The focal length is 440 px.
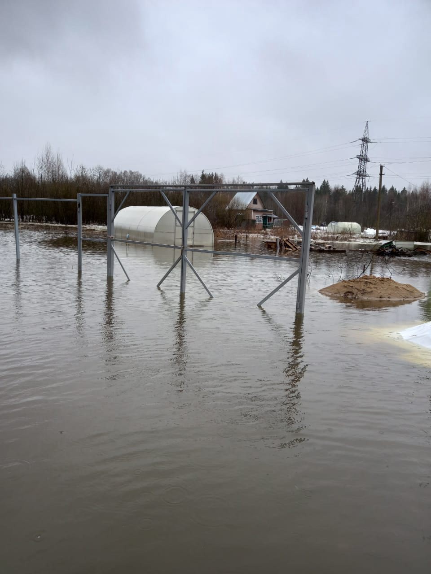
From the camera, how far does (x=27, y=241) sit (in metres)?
22.7

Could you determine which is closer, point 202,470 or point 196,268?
point 202,470

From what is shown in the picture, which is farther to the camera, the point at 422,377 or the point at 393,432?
the point at 422,377

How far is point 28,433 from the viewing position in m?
3.58

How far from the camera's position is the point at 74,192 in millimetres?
41531

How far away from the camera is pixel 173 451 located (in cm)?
343

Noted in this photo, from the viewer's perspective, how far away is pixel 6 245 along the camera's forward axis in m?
19.8

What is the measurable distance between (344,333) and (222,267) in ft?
30.2

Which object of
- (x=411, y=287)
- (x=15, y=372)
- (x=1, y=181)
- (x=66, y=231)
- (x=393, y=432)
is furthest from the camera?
(x=1, y=181)

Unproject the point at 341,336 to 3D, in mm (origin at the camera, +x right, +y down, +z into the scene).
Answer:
(2073, 809, 7254)

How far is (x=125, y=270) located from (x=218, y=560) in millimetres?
12216

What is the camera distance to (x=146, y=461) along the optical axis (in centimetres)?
327

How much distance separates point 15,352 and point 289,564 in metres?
4.32

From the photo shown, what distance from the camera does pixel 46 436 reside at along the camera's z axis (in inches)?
140

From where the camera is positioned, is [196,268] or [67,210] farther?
[67,210]

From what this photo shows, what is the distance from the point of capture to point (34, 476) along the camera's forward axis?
3018 millimetres

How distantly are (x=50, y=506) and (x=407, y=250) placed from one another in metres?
28.6

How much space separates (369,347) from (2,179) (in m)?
51.8

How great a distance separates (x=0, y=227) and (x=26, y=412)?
33.3 meters

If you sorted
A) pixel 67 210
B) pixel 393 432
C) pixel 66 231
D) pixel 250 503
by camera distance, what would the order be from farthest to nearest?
pixel 67 210 → pixel 66 231 → pixel 393 432 → pixel 250 503

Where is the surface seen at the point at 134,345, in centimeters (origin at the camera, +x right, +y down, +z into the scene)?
(-112, 81, 610)

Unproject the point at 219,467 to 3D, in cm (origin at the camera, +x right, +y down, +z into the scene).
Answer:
(3, 133, 326)

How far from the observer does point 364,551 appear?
2.52 meters
